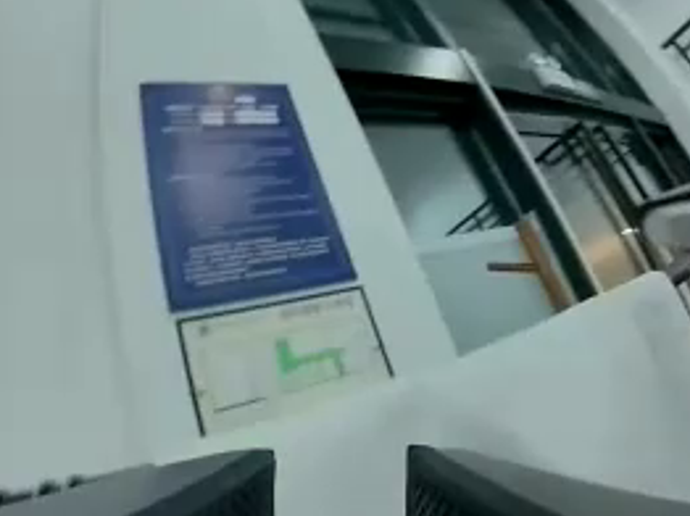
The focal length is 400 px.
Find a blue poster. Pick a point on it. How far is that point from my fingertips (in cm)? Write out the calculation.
Where the fingertips would meet: at (370, 438), depth ≈ 11.0 cm
Blue poster: at (240, 209), depth ≈ 62.9 cm
Forward = object depth − fingertip depth = 62.9 − 11.0 = 51.9 cm
Right of the fingertips ≈ -17.3 cm
Down from the fingertips ≈ -12.7 cm
Distance = √(forward² + right² + down²) = √(51.9² + (-17.3)² + (-12.7)²) = 56.2 cm
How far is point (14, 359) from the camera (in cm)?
42.0
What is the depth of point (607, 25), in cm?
323.9
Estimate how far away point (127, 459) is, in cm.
42.5
